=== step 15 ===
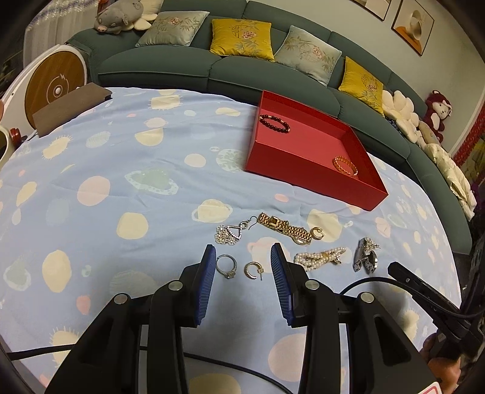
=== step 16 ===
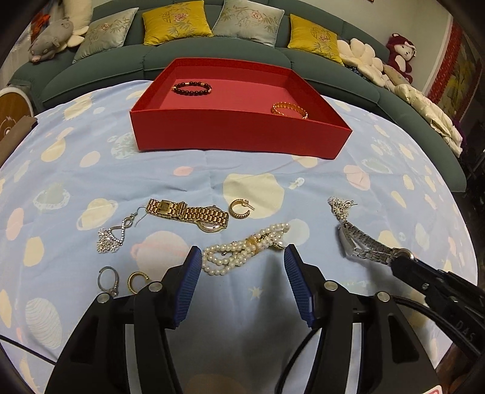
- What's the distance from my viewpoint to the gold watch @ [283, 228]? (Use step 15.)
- Around 20.9 cm.
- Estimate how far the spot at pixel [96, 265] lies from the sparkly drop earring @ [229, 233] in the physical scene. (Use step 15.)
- roughly 14.2 cm
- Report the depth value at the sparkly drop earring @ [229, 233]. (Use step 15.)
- I'd estimate 19.4 cm.
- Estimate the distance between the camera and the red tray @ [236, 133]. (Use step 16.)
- Around 17.8 cm.
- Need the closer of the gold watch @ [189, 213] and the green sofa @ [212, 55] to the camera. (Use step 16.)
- Closer: the gold watch
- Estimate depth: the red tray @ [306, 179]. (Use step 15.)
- 25.1 cm or so.
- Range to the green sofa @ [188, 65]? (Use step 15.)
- The depth is 70.9 cm.
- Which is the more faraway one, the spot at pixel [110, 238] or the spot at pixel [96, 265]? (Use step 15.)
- The spot at pixel [110, 238], by depth.
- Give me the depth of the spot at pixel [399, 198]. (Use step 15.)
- The depth is 35.8 cm.
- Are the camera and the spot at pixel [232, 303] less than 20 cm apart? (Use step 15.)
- Yes.
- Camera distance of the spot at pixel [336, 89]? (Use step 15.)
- It's 100.5 cm away.
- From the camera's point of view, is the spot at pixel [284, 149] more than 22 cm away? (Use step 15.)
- Yes.
